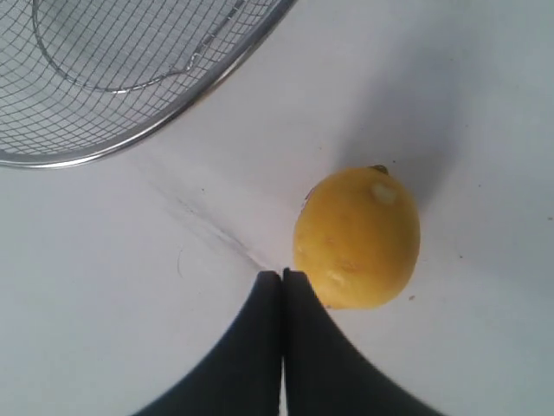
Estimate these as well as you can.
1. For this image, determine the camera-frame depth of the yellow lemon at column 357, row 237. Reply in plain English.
The distance between the lens and the yellow lemon at column 357, row 237 is 17.4 cm.
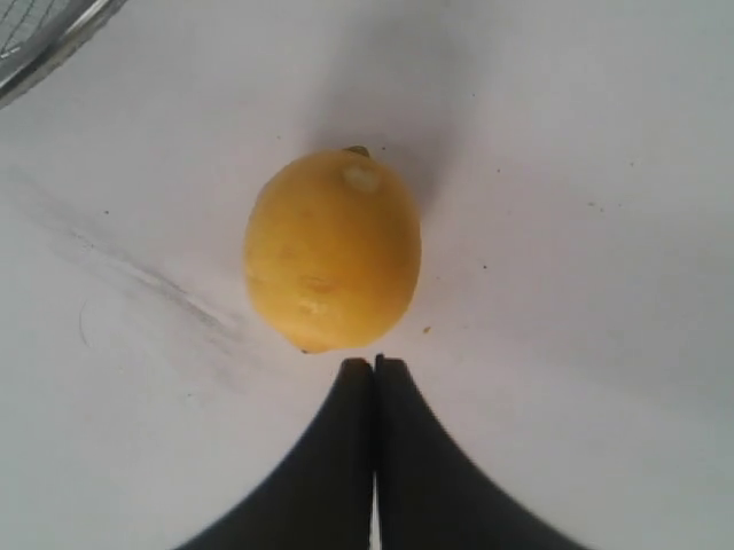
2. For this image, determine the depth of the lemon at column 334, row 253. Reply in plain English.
The distance between the lens and the lemon at column 334, row 253 is 15.8 cm.
